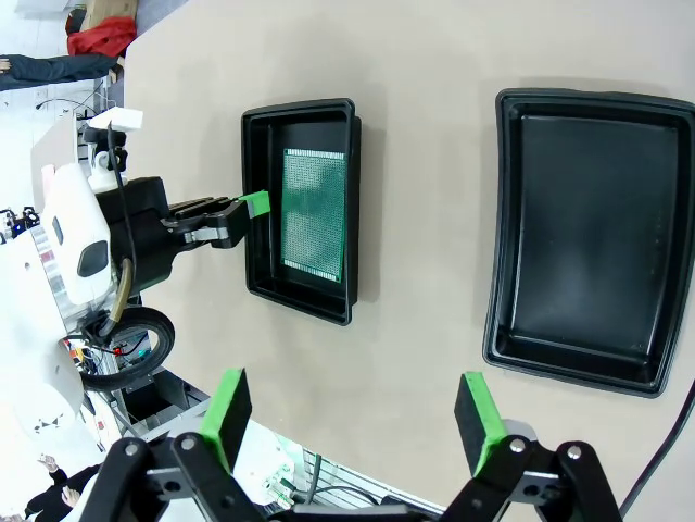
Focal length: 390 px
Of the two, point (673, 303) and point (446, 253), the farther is point (446, 253).
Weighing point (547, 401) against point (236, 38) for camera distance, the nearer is point (547, 401).
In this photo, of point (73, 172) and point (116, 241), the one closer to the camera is point (73, 172).
